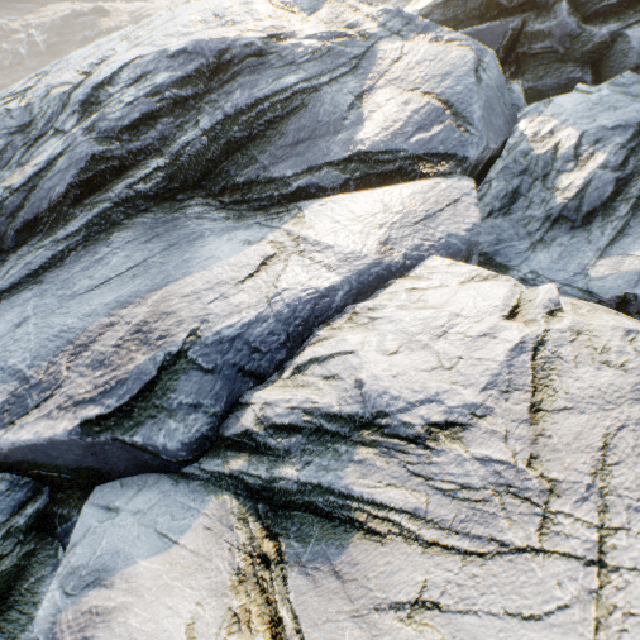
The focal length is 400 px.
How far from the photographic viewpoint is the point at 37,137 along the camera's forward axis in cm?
983

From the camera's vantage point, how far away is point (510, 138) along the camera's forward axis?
1006cm

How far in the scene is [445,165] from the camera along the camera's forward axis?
7.95 metres

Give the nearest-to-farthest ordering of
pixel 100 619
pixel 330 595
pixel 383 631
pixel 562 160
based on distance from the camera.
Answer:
pixel 383 631
pixel 330 595
pixel 100 619
pixel 562 160

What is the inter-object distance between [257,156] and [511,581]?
8728mm

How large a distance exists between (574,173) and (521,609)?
28.3 feet

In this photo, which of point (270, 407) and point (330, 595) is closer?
point (330, 595)

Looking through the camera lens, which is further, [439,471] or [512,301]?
[512,301]

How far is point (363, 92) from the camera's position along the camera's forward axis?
31.4 feet

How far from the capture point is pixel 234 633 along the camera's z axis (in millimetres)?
3635

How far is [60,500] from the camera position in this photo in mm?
5947

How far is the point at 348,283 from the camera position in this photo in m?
5.97

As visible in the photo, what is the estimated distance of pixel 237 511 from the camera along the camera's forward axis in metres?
4.54

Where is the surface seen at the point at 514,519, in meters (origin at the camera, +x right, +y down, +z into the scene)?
(1.46, 1.50, 3.27)

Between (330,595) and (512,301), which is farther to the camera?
(512,301)

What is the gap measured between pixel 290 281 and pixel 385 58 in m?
7.54

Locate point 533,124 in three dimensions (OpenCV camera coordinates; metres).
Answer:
(5.14, -4.77, 10.03)

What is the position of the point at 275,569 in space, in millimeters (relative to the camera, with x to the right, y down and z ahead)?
(-446, 2386, 3974)

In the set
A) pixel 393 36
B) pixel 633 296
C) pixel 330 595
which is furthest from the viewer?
pixel 393 36

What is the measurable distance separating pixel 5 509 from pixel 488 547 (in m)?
6.20

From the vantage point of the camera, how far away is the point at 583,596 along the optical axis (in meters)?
2.85

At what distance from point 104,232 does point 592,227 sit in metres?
9.82

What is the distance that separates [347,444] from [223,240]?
4.71 metres
